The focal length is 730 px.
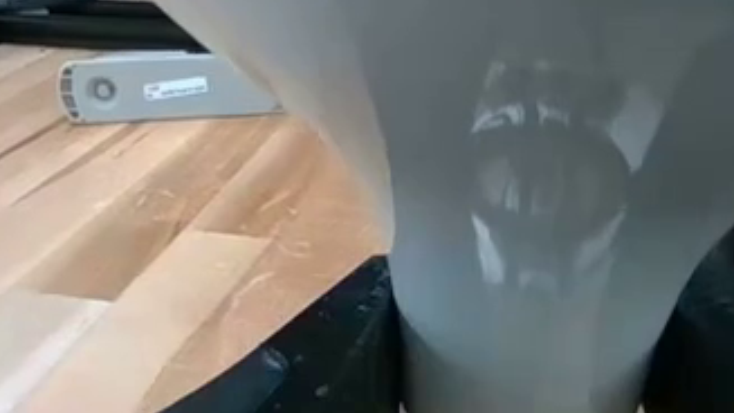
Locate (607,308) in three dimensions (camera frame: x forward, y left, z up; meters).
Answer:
(0.074, -0.025, -0.011)

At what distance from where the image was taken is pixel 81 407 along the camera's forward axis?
9.40 inches

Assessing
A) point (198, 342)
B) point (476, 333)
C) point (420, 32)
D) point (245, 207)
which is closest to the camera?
point (420, 32)

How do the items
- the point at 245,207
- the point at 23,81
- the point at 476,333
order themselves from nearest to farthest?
the point at 476,333 < the point at 245,207 < the point at 23,81

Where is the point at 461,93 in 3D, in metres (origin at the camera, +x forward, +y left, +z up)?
(0.060, -0.008, 0.009)

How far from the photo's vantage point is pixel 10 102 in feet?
1.477

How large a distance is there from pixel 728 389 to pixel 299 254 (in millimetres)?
246

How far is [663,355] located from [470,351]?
0.080 feet

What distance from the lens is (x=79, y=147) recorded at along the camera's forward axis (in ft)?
1.300

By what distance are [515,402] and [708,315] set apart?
0.080ft

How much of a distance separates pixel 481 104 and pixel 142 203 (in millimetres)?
306

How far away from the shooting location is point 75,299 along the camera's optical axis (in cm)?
28.5

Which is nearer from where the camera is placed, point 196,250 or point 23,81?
point 196,250

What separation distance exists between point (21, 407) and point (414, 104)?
0.221m

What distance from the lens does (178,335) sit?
0.266 meters

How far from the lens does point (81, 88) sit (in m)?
0.409

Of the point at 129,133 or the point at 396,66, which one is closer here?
the point at 396,66

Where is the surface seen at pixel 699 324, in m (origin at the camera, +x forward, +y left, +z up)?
(0.079, -0.037, -0.013)

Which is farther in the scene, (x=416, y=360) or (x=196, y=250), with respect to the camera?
(x=196, y=250)

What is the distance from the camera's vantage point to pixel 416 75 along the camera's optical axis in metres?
0.059

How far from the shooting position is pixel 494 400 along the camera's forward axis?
0.084 metres

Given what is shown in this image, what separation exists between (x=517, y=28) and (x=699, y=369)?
45 mm

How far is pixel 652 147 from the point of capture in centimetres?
6.0
